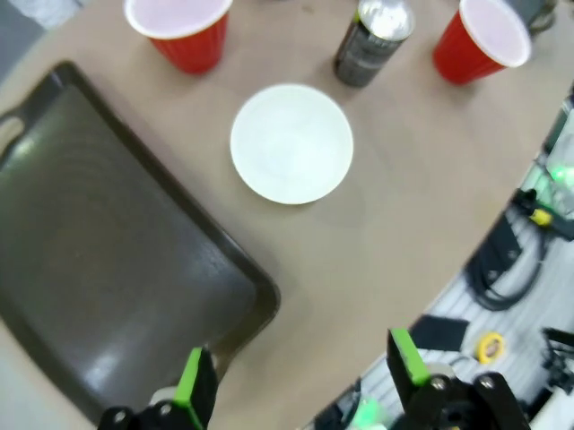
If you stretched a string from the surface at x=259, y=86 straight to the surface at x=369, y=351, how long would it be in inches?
12 inches.
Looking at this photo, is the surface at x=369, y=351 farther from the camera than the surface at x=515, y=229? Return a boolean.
False
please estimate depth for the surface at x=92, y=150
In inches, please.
11 inches.
